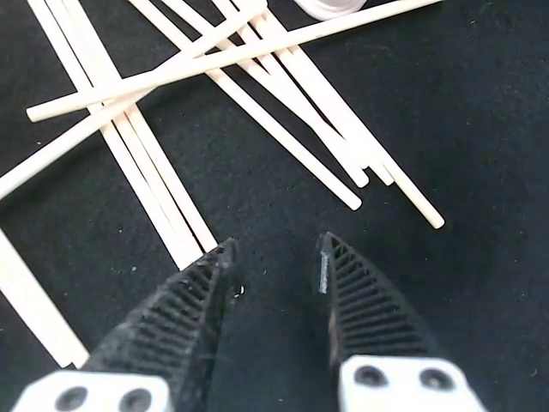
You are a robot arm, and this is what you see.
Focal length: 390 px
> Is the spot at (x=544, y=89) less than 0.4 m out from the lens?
yes
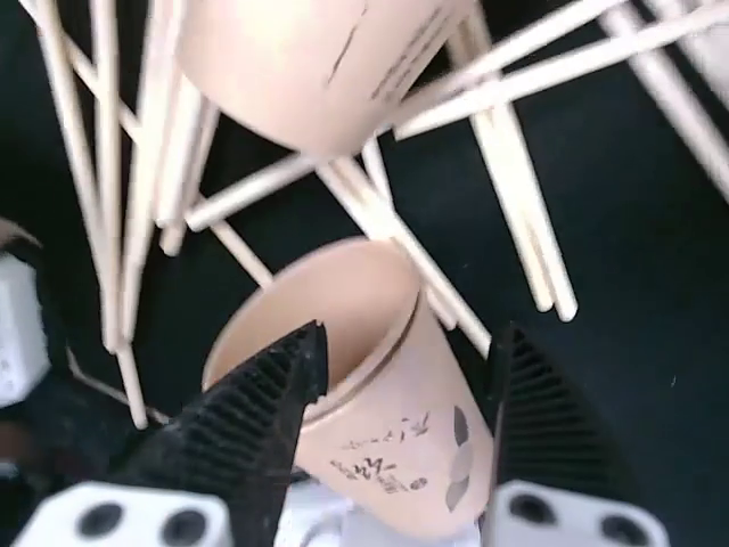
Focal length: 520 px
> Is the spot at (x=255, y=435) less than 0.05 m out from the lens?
no
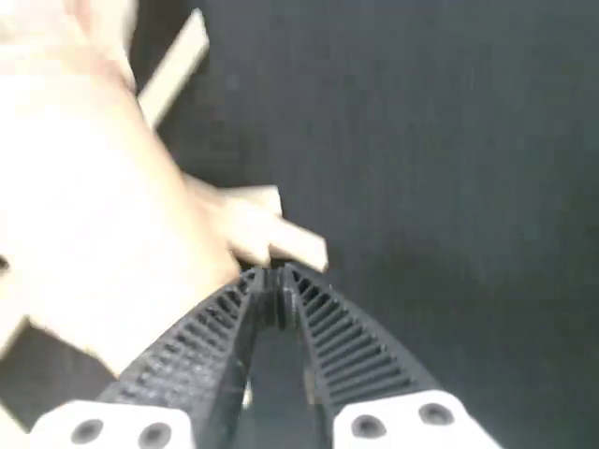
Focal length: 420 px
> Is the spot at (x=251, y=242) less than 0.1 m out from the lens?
no
